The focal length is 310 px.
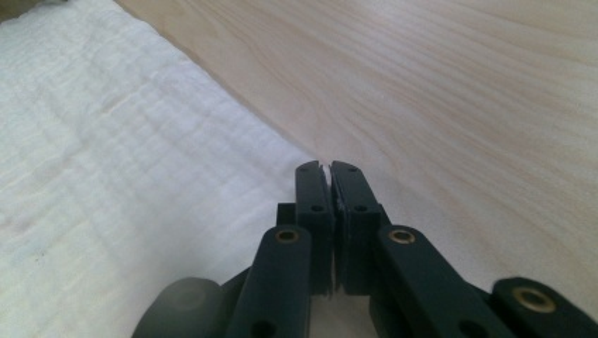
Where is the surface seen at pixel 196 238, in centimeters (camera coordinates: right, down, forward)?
(-3.2, 2.2, 9.8)

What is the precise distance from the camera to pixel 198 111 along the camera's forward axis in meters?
0.149

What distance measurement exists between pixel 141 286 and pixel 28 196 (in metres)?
0.081

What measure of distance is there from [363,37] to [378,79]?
0.030 meters

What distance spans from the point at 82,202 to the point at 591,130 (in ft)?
0.669

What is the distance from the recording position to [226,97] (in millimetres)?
151

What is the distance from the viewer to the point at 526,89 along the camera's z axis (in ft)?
0.408

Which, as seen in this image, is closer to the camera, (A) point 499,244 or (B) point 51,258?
(A) point 499,244

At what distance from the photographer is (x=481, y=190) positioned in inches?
4.21

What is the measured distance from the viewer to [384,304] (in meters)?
0.068

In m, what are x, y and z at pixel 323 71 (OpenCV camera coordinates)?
(0.012, -0.047, 0.148)

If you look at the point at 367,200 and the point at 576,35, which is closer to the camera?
the point at 367,200

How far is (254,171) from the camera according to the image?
125mm

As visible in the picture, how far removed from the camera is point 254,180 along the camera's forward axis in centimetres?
11.7

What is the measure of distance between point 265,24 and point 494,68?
0.118m

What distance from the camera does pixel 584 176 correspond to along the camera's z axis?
10.3 centimetres

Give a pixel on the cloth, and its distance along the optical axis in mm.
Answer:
[106,175], 139 mm

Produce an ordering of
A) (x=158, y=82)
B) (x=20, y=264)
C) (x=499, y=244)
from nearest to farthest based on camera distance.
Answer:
(x=499, y=244) < (x=20, y=264) < (x=158, y=82)
